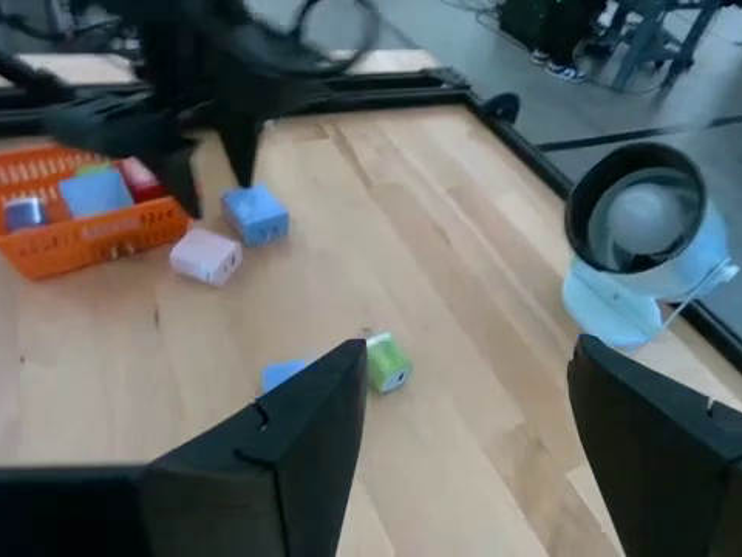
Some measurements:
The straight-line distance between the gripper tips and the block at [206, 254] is 37.5 centimeters.
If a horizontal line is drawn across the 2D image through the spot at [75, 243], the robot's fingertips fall below it.
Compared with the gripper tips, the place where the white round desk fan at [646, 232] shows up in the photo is higher.
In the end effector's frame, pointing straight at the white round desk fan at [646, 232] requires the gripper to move down.
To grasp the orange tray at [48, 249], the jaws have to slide left.
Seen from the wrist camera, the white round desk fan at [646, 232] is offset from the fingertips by 16.5 centimeters right.
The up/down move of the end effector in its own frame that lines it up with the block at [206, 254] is 7.8 centimeters down.
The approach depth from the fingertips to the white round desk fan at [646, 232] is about 29.1 centimeters.
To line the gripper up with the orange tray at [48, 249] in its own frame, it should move 30.6 centimeters left and 6.3 centimeters down.
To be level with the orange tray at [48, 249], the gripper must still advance 27.4 centimeters.
